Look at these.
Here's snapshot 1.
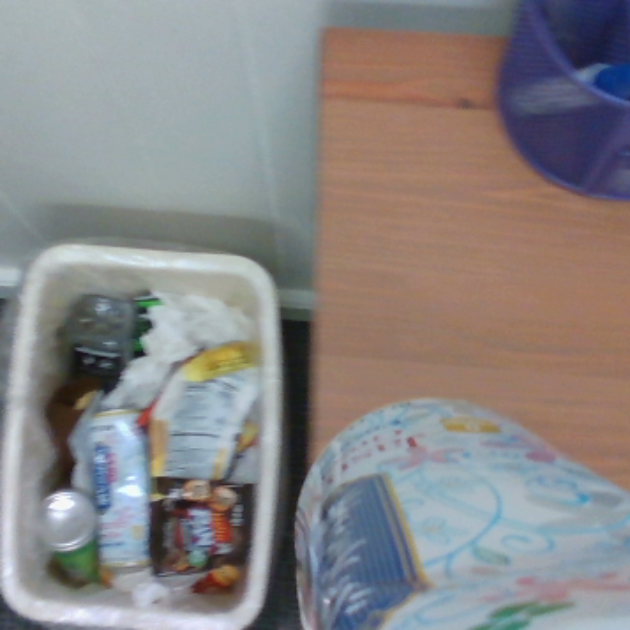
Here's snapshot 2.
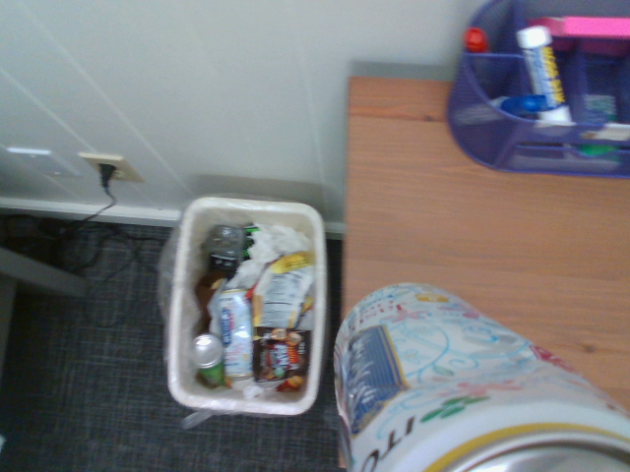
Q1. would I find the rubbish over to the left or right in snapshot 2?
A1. left

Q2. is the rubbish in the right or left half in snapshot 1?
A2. left

